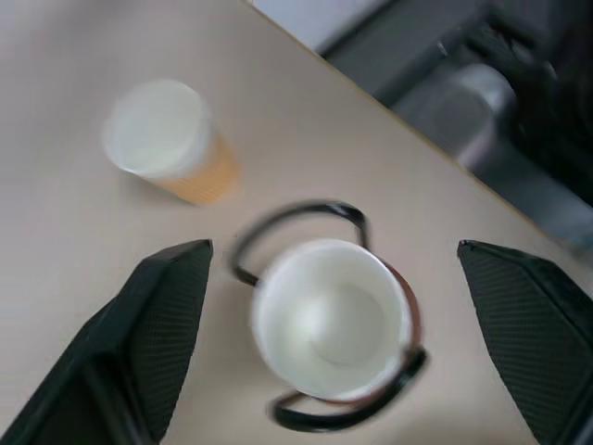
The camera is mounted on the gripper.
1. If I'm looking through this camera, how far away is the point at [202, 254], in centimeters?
Around 9.6 cm
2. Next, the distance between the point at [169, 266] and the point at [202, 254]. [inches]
Around 0.9 in
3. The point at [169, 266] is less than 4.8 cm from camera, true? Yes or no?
No
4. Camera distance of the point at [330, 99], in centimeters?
Around 31.8 cm
